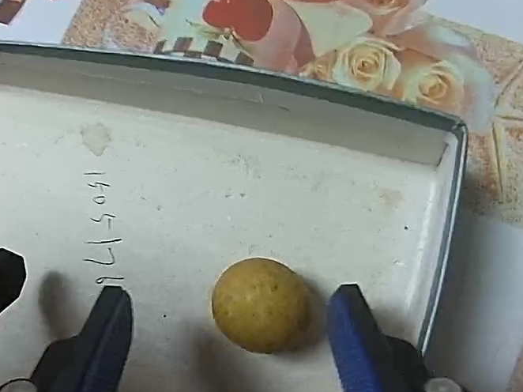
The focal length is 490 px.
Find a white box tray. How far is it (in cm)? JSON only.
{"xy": [162, 84], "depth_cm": 14.6}
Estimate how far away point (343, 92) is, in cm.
12.1
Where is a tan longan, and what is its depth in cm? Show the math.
Location: (261, 305)
Edge pixels: (218, 279), (301, 330)
Size in the image = √((301 - 218)² + (330 - 279)²) = 97 px
Physical size ≈ 2.5 cm
Depth = focal length · physical size / size in the image = 490 · 2.5 / 97 = 12.6 cm
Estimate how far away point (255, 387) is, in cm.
13.5
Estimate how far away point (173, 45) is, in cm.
17.5
